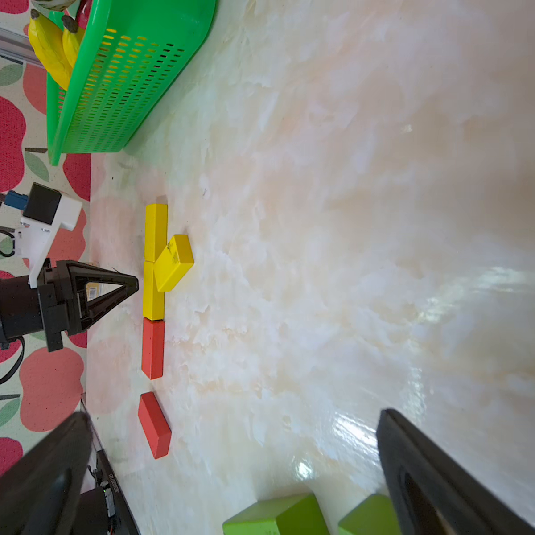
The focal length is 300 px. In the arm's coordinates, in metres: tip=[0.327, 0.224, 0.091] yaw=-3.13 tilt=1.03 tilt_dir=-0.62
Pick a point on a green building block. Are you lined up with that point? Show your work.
Green building block: at (292, 515)
Spot straight below the gripper: (367, 382)
Gap right in the picture ≈ -0.033 m
Gap up in the picture ≈ -0.069 m
Picture right, in the arm's axes = (cos(yaw), sin(yaw)) = (cos(-3.13), sin(-3.13)) = (-1.000, -0.012)
Picture up, in the arm's axes = (-sin(yaw), cos(yaw)) = (0.012, -1.000)
Move = gap right × picture right + gap up × picture up = -0.033 × (-1.000, -0.012) + (-0.069) × (0.012, -1.000) = (0.032, 0.069) m
New position = tip + move = (0.327, 0.224) + (0.032, 0.069) = (0.359, 0.293) m
Length of the move = √(0.032² + 0.069²) = 0.076 m
Lined up (within 0.02 m)? 0.076 ≥ 0.02, so no
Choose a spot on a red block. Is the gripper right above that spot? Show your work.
Red block: at (155, 426)
Spot straight below the gripper: (367, 382)
Gap right in the picture ≈ -0.238 m
Gap up in the picture ≈ -0.102 m
Picture right, in the arm's axes = (cos(yaw), sin(yaw)) = (cos(-3.13), sin(-3.13)) = (-1.000, -0.012)
Picture up, in the arm's axes = (-sin(yaw), cos(yaw)) = (0.012, -1.000)
Move = gap right × picture right + gap up × picture up = -0.238 × (-1.000, -0.012) + (-0.102) × (0.012, -1.000) = (0.237, 0.105) m
New position = tip + move = (0.327, 0.224) + (0.237, 0.105) = (0.564, 0.329) m
Length of the move = √(0.237² + 0.105²) = 0.259 m
Lined up (within 0.02 m)? 0.259 ≥ 0.02, so no
